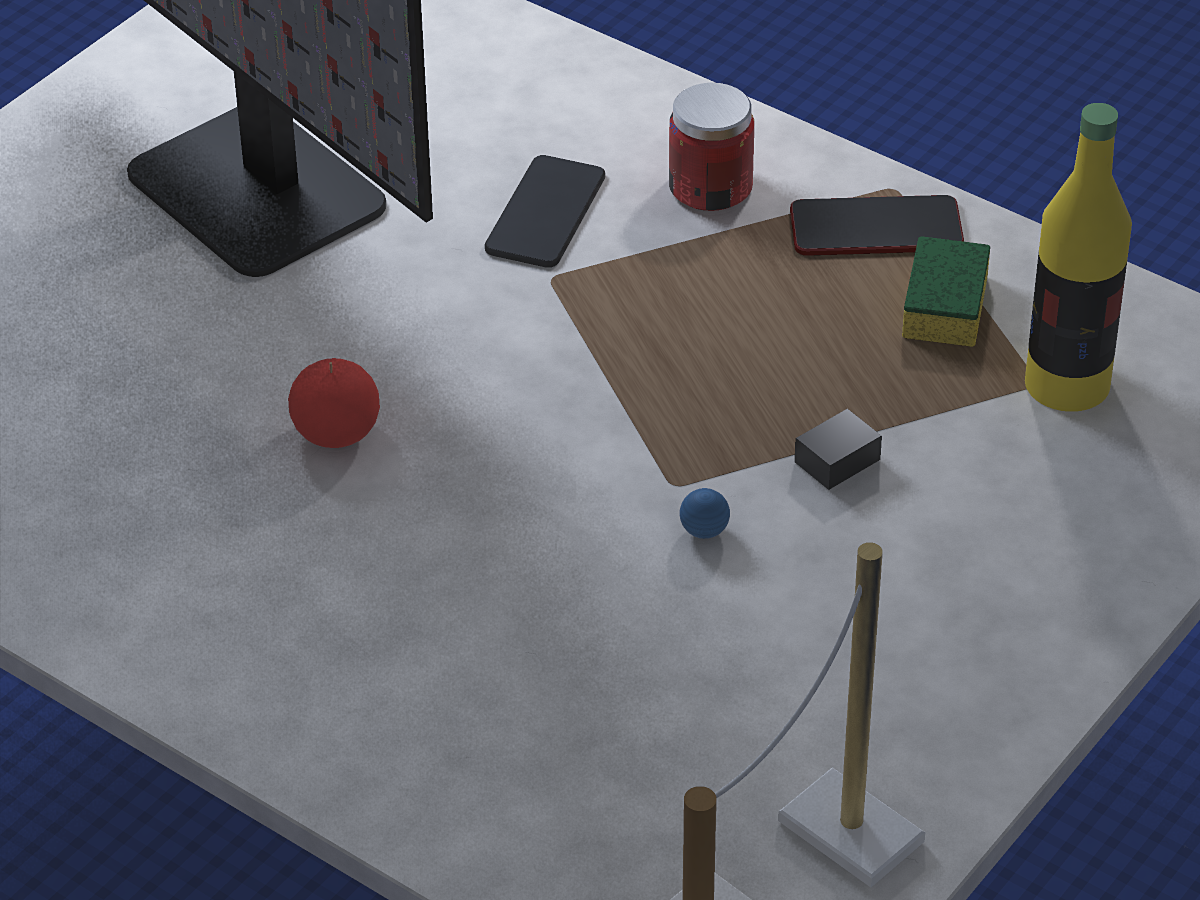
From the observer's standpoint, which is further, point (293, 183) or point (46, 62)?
point (46, 62)

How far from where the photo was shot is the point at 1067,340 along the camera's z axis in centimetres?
286.4

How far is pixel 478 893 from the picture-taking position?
253.2 cm

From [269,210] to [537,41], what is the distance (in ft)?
1.222

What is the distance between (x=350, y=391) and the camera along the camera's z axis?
112.12 inches

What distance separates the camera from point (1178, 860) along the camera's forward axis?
3.436 meters

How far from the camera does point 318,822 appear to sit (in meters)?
2.585

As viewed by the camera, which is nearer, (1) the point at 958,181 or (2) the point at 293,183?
(2) the point at 293,183

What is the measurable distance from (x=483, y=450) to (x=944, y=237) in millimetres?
505

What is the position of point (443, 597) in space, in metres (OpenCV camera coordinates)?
(-0.131, 0.123, 2.761)

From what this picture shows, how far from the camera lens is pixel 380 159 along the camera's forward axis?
9.561 ft

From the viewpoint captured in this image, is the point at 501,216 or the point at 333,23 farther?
the point at 501,216

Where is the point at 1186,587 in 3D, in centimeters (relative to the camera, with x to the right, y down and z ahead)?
(49.0, 11.5, 276.2)

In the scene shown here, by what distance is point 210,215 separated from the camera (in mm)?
3112

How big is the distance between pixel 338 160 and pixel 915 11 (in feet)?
5.073

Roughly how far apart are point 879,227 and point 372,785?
80.6 centimetres

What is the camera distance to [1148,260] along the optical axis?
413.5 cm
